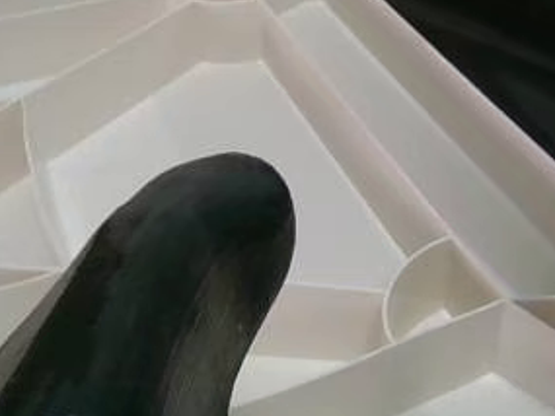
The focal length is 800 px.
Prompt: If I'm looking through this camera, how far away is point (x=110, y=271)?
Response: 0.072 m

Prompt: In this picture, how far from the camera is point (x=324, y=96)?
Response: 0.341 m

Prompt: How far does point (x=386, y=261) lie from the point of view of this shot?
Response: 0.290 m

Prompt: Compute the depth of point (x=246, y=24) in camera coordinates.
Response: 0.399 m

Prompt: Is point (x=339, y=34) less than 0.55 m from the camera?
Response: Yes

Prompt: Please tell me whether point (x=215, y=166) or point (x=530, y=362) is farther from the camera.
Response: Point (x=530, y=362)

